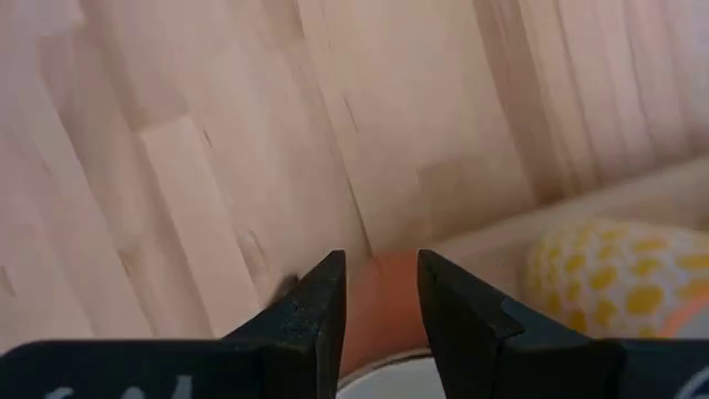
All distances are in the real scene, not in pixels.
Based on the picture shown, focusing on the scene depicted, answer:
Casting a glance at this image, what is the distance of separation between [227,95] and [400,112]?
119 millimetres

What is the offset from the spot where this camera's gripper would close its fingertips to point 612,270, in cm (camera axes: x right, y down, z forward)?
(8.7, 0.7, 2.5)

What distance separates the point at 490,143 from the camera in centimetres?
24.2

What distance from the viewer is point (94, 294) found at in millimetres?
275

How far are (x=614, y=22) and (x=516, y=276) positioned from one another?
17.4 centimetres

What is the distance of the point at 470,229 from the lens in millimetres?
252

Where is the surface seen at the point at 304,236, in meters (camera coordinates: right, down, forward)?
(-0.035, 0.024, 0.259)

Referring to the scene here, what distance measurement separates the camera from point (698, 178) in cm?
20.0

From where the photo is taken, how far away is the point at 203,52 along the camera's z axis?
0.793ft

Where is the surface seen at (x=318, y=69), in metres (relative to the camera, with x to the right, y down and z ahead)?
(-0.023, -0.090, 0.240)

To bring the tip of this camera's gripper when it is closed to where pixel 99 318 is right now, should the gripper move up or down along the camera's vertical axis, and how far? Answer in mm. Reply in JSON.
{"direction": "down", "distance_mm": 72}

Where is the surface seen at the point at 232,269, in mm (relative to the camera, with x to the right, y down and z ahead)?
(-90, 49, 266)

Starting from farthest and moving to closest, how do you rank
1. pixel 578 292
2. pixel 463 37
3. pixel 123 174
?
pixel 123 174 > pixel 463 37 > pixel 578 292

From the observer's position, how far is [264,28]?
237mm

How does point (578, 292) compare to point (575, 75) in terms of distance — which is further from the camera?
point (575, 75)

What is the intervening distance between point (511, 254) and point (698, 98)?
0.166 m

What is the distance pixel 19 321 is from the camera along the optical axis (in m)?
0.281

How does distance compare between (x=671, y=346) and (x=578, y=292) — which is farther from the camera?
(x=578, y=292)

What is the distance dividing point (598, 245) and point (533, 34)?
0.493ft

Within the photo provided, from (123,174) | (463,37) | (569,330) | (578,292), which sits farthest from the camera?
(123,174)

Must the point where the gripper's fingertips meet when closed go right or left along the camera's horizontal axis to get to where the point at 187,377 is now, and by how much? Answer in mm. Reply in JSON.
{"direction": "left", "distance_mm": 27}

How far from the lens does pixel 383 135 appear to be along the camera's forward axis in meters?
0.245

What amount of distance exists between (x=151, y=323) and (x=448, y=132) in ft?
0.866

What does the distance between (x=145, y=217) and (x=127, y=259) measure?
0.121 ft

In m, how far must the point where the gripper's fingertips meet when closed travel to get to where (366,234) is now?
0.147

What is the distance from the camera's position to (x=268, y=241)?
0.261 metres

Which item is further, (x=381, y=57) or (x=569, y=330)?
(x=381, y=57)
